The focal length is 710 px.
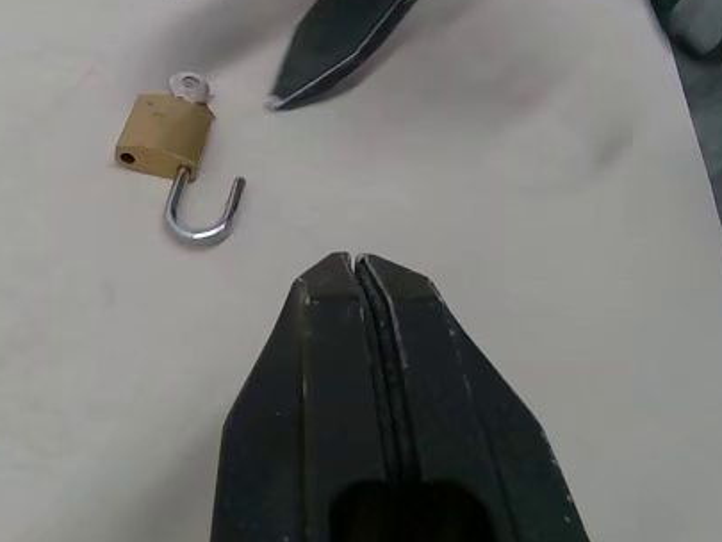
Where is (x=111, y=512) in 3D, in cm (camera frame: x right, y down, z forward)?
(-5.3, 5.1, 14.6)

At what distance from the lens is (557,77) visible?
0.822 ft

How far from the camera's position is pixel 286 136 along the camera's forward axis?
0.684 ft

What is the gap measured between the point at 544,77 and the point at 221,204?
127 mm

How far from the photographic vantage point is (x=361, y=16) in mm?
220

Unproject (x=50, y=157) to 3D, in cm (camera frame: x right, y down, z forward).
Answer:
(-8.7, -3.2, 19.0)

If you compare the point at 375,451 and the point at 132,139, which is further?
the point at 132,139

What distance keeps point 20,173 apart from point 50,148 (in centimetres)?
1.2

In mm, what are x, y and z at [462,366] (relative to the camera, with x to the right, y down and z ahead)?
(10, 9, 72)

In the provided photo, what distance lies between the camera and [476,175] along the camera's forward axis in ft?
0.713

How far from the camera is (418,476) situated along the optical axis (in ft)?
0.203

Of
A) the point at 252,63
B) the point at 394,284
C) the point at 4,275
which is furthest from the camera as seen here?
the point at 252,63

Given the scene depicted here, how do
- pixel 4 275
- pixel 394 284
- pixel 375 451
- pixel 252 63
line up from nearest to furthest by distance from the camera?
pixel 375 451
pixel 394 284
pixel 4 275
pixel 252 63

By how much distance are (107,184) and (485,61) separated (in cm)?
13.6

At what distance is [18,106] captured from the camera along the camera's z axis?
0.647 feet

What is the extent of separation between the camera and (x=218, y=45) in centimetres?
22.3

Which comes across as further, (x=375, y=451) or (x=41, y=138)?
(x=41, y=138)

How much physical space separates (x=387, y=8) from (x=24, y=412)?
0.517 ft

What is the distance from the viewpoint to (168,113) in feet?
0.640

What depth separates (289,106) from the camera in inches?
8.41

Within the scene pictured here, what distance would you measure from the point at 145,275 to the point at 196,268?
0.043 feet

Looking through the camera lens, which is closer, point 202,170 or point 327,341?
point 327,341
